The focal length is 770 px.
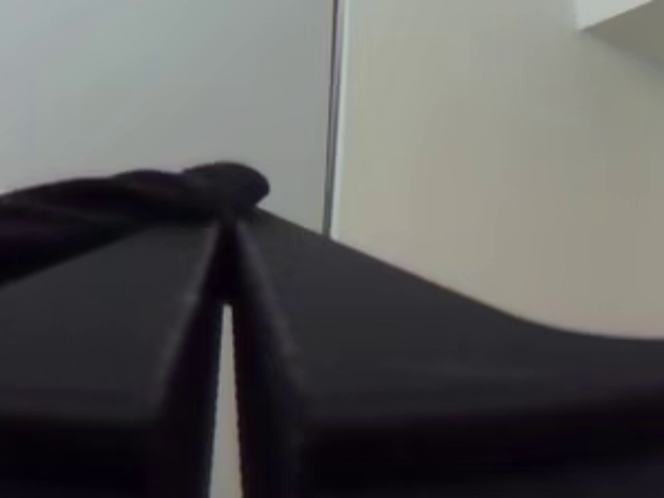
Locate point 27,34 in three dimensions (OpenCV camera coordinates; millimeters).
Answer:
(-342, -232, 792)

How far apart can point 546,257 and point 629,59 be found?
51.3 cm

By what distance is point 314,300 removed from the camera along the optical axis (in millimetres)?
65

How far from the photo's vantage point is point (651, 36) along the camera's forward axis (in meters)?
1.400

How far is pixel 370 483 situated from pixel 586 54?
4.889 feet

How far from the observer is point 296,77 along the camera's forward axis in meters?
1.001

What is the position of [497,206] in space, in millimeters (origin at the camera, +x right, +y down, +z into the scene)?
(264, -60, 1217)

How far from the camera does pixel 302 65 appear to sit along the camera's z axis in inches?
39.66

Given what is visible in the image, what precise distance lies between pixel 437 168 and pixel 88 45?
549 mm

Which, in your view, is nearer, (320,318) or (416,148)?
(320,318)

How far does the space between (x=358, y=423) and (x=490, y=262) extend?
1.182 m

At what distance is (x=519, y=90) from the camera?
4.168 ft

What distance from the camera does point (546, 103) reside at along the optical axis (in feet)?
4.300

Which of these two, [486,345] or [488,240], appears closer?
[486,345]

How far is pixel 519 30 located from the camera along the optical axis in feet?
4.220

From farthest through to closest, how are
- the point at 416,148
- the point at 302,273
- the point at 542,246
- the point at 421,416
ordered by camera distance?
the point at 542,246, the point at 416,148, the point at 302,273, the point at 421,416

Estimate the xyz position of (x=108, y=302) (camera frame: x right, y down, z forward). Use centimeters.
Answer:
(-1.8, 0.5, 6.3)

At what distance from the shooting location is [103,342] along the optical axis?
0.054 meters

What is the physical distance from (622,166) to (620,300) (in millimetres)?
260

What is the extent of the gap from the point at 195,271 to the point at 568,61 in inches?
55.45

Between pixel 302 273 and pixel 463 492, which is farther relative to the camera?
pixel 302 273

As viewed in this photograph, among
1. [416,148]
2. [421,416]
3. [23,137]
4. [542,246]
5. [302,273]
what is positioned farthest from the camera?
[542,246]

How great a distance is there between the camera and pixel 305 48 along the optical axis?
39.87 inches
